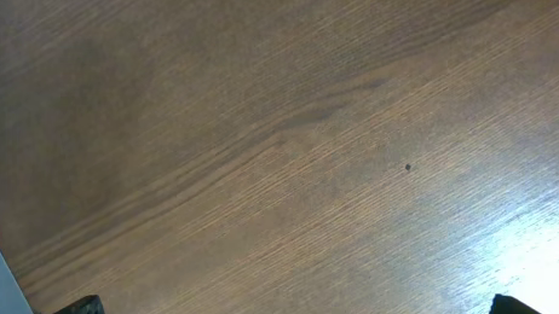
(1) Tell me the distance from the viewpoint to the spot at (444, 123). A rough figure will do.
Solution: That's 32 cm.
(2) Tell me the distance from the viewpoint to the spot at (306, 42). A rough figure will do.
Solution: That's 34 cm.
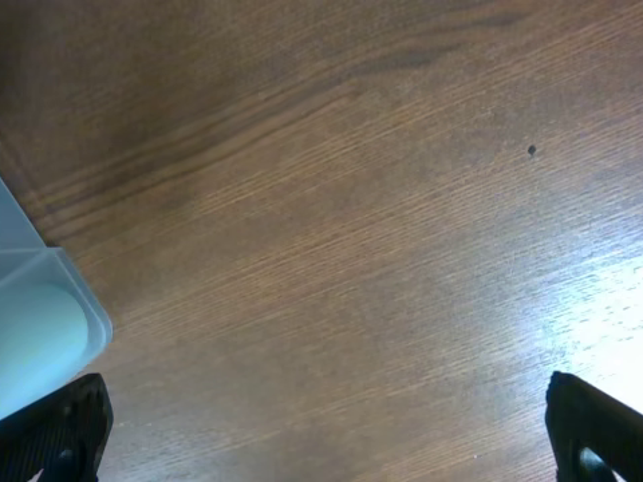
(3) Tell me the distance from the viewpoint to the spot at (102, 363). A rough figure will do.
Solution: That's 29 cm.
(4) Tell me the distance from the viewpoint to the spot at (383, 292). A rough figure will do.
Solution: That's 27 cm.
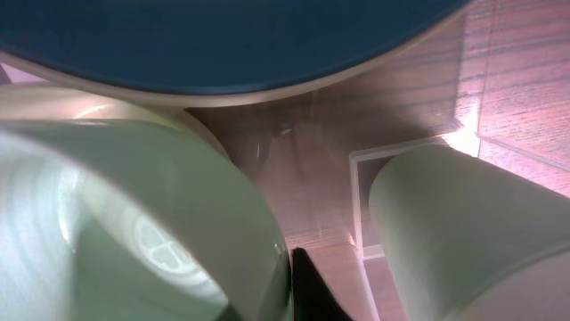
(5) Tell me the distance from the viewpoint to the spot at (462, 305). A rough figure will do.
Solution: That's 7 cm.
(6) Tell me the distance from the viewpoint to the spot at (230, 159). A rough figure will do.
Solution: That's 16 cm.
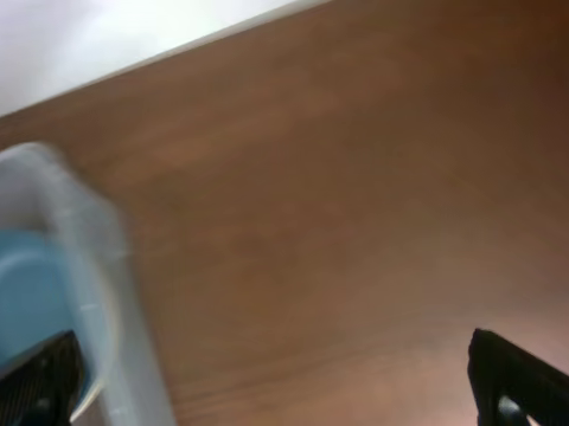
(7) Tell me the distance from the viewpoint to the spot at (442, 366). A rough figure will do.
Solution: That's 39 cm.
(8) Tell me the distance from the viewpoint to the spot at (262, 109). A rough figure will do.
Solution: That's 45 cm.
